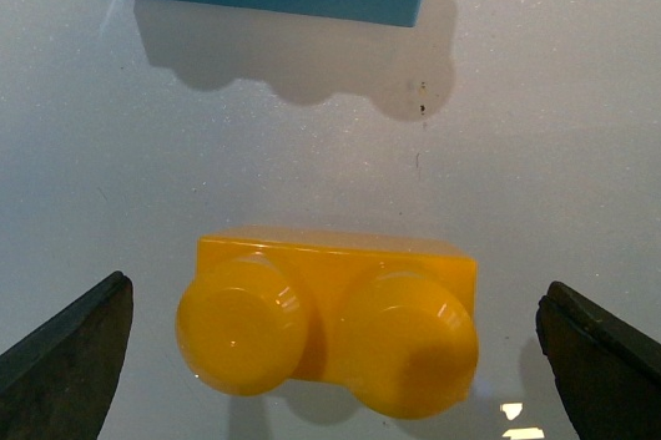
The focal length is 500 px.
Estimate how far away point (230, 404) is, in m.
0.15
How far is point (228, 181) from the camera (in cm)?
15.4
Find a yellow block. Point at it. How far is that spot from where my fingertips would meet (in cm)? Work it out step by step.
Where the fingertips would meet: pixel (332, 293), depth ≈ 10.2 cm
Yellow block: pixel (359, 312), depth ≈ 9.0 cm
Ahead = object depth - fingertip depth = 9.0 - 10.2 = -1.2 cm
Right of the fingertips ≈ 0.4 cm
Down from the fingertips ≈ 0.1 cm
Straight-line distance = sqrt(ahead^2 + right^2 + down^2) = sqrt((-1.2)^2 + 0.4^2 + 0.1^2) = 1.3 cm
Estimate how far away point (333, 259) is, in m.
0.10
